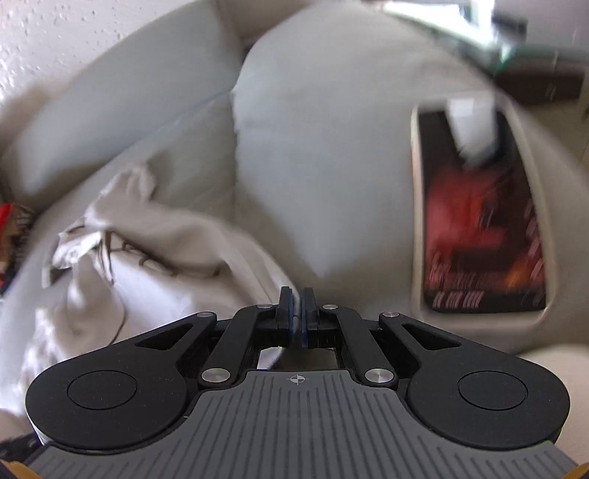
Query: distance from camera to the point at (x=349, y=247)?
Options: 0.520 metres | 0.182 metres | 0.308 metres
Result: 0.182 metres
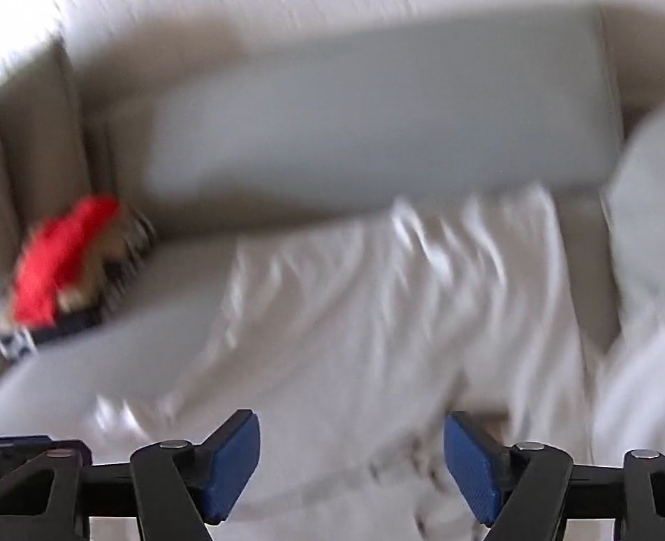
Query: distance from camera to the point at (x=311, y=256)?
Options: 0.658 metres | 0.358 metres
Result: 0.658 metres
